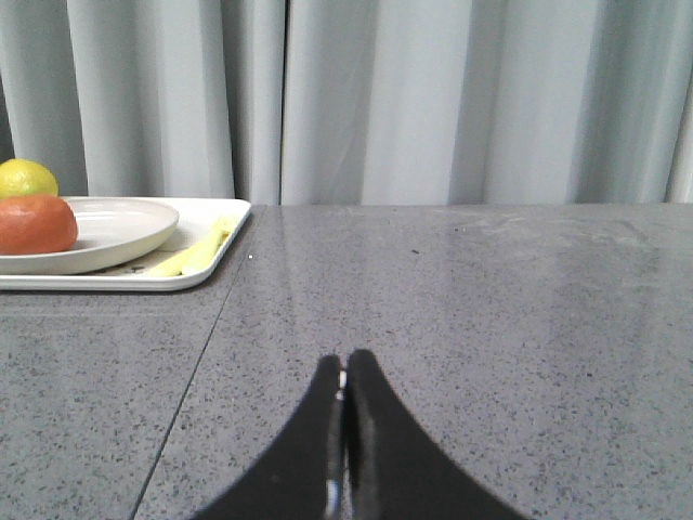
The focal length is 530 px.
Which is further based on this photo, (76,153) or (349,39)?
(76,153)

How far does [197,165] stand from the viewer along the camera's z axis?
0.693 m

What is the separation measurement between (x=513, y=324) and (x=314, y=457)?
340 millimetres

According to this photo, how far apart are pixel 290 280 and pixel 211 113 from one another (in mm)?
308

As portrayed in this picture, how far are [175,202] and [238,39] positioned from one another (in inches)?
8.51

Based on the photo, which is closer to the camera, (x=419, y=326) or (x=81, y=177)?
(x=419, y=326)

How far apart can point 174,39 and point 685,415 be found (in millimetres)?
624

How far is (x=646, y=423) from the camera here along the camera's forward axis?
0.284 metres

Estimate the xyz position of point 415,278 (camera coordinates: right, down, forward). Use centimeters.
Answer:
(6.3, 2.8, 46.9)

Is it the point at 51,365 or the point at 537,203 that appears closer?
the point at 51,365

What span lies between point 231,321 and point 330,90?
1.275 ft

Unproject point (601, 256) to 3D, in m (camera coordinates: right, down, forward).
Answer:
(0.255, 0.009, 0.530)

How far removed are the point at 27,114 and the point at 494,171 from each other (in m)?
0.620

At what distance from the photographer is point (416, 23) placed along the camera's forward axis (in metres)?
0.653

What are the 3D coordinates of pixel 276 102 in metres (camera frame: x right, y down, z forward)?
(-0.083, -0.181, 0.669)

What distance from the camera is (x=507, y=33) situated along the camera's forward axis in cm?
68.0

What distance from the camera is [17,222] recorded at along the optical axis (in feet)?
1.499

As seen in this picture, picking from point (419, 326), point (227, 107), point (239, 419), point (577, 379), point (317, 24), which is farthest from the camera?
point (227, 107)

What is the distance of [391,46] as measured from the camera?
66.7 centimetres

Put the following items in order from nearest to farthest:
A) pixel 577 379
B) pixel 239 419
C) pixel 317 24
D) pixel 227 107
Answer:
1. pixel 239 419
2. pixel 577 379
3. pixel 317 24
4. pixel 227 107

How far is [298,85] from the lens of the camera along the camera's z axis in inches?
25.71

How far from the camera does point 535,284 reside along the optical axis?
0.461 metres

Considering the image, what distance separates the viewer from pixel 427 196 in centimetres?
72.8
